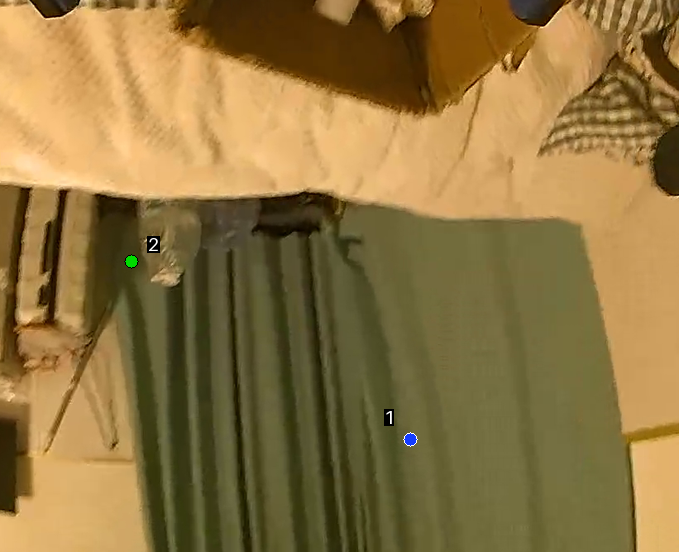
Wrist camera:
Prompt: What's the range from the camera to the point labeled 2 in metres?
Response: 2.21

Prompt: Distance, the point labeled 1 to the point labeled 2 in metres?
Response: 1.43

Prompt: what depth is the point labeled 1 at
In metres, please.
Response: 1.79

